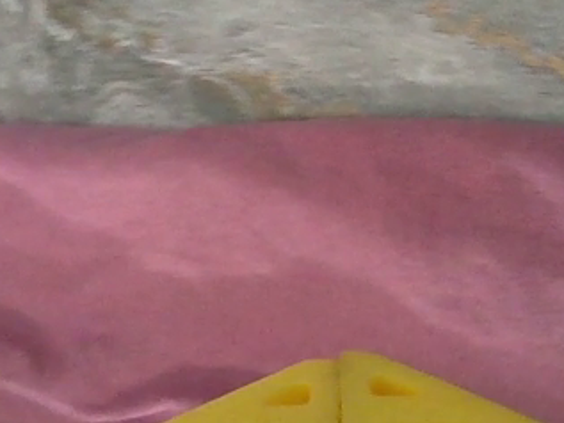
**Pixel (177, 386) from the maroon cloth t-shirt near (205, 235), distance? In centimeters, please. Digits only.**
4.5

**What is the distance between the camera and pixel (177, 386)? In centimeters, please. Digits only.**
20.1

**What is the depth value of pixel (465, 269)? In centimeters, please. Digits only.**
14.8

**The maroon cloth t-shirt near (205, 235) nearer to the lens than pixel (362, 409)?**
No.

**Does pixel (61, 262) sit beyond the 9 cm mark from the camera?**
Yes.

